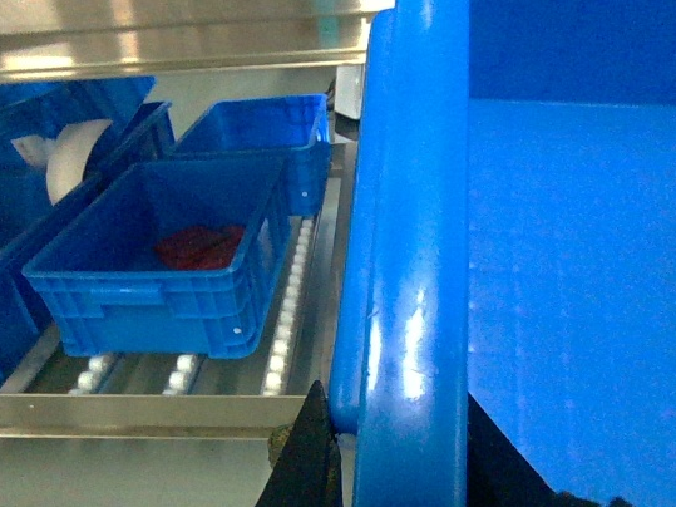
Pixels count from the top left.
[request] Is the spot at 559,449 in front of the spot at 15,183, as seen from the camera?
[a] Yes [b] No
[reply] a
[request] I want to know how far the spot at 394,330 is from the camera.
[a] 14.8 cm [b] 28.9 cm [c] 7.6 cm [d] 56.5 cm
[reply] c
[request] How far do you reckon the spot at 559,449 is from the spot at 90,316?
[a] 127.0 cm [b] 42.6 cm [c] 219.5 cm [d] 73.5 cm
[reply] d
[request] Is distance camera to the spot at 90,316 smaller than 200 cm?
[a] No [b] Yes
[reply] b
